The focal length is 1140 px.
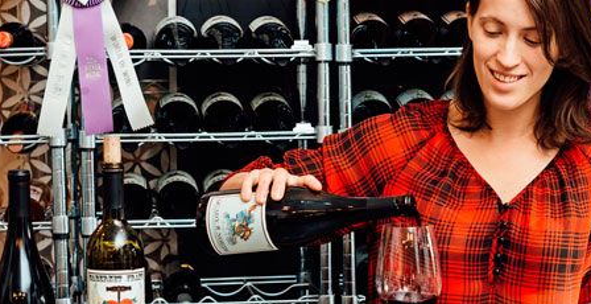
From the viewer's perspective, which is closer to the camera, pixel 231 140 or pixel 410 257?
pixel 410 257

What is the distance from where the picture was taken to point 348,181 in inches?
86.4

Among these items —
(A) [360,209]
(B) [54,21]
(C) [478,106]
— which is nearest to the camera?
(A) [360,209]

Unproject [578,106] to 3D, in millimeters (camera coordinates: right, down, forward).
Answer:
(525, -84, 2107)

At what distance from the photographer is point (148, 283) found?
12.5ft

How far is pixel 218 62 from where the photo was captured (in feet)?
12.7

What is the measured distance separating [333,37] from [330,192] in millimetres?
1945

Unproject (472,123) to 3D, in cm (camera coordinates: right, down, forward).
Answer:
(33, -5, 214)

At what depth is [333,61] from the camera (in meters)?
3.63

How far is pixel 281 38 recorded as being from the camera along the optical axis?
3689 mm

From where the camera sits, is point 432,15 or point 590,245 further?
point 432,15

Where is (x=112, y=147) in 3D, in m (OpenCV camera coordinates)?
(-0.24, -0.01, 1.47)

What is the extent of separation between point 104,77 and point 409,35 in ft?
3.25

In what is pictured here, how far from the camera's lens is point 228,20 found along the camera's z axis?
368cm

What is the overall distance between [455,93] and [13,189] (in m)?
0.96

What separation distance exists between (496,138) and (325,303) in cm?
159

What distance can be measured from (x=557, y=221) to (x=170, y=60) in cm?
187

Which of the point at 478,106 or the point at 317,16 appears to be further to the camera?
the point at 317,16

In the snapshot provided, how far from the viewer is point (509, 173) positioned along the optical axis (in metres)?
2.07

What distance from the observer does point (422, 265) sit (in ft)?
5.00

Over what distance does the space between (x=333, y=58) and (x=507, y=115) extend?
1.53m

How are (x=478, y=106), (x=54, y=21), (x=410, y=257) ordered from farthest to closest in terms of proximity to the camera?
(x=54, y=21), (x=478, y=106), (x=410, y=257)

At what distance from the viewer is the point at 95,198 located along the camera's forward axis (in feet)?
11.9
